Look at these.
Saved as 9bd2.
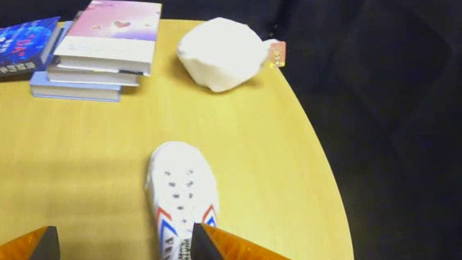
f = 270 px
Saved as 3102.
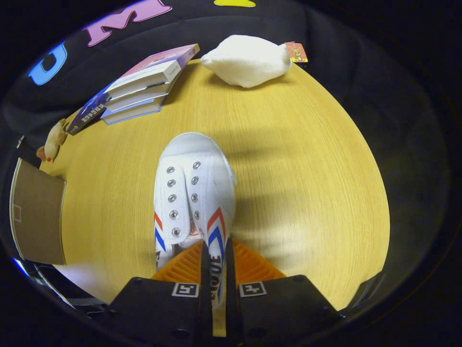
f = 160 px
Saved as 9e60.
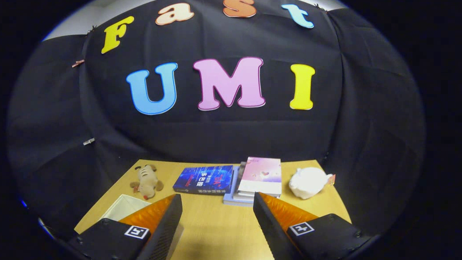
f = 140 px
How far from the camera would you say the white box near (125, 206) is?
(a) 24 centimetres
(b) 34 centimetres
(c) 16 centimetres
b
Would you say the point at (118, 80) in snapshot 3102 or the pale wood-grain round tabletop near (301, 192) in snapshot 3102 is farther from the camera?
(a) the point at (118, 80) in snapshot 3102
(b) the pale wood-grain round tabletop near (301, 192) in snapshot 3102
a
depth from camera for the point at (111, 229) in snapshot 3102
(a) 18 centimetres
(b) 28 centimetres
a
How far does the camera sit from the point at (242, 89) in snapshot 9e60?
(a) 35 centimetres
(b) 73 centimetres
b
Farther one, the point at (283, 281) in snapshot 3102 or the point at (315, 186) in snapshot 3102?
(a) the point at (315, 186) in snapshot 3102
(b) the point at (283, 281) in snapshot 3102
a
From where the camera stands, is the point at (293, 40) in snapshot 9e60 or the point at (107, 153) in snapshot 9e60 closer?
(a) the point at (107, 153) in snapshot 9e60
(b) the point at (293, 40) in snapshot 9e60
b
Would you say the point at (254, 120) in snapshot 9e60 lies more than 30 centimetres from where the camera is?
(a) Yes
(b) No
a
